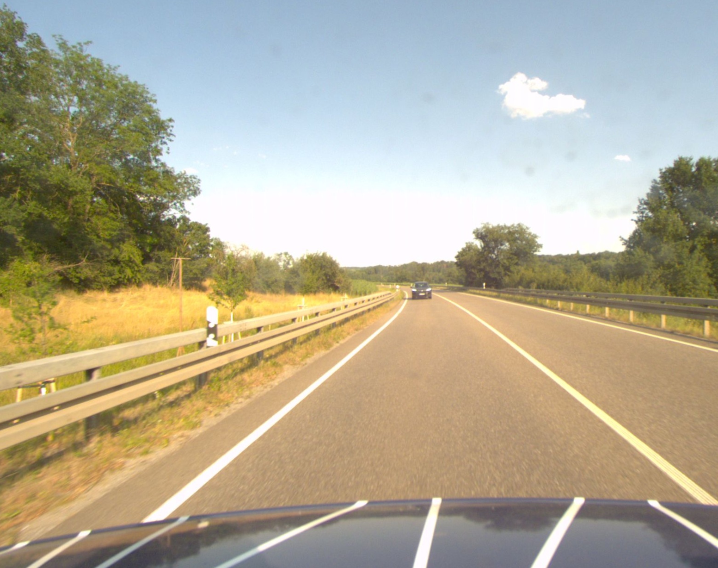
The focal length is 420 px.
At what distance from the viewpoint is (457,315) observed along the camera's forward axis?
19.8 meters

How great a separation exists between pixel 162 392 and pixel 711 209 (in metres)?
57.2

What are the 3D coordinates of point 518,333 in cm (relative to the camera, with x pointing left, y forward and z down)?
(-496, 1218, 153)

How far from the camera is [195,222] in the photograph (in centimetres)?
5528

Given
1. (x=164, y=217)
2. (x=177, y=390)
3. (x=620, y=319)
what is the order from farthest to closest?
(x=164, y=217), (x=620, y=319), (x=177, y=390)

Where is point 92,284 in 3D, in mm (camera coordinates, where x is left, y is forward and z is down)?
(22307, 41651, 55)

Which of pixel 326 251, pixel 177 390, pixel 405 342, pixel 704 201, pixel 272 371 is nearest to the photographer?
pixel 177 390

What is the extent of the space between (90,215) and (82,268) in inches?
223

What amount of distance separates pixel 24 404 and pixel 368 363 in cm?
565

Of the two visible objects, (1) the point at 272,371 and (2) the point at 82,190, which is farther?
(2) the point at 82,190

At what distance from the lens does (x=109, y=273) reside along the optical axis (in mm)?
43030

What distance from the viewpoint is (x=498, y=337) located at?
38.4ft

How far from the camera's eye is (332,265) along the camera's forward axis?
6464cm

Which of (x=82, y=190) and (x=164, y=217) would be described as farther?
(x=164, y=217)

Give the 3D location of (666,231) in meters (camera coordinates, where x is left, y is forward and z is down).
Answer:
(-25.54, 30.80, -4.39)

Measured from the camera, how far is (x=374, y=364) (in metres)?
8.82

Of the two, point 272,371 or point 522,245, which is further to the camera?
point 522,245

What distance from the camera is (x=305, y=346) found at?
1144cm

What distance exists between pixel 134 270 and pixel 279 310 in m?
15.6

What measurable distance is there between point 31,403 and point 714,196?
55567 millimetres

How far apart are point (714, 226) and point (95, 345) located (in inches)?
2175

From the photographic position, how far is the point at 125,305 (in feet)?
125

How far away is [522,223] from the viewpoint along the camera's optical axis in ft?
168
